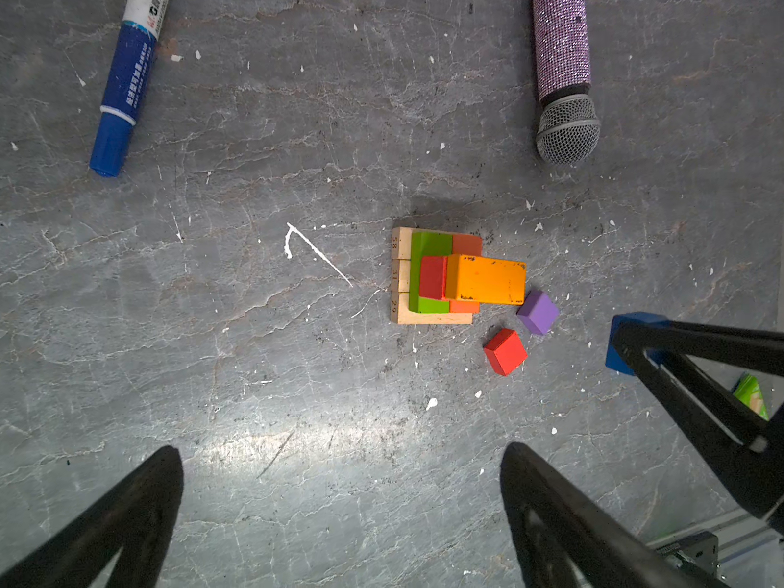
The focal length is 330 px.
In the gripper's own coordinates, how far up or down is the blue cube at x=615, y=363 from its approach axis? down by 36 millimeters
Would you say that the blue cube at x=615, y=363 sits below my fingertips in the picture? no
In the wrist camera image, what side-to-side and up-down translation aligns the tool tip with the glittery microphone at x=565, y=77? right by 201 millimeters, then up by 106 millimeters
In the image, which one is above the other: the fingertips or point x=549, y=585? the fingertips
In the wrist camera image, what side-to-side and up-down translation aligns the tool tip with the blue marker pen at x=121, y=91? left by 131 millimeters, then up by 92 millimeters
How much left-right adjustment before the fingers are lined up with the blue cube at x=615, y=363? right by 156 millimeters
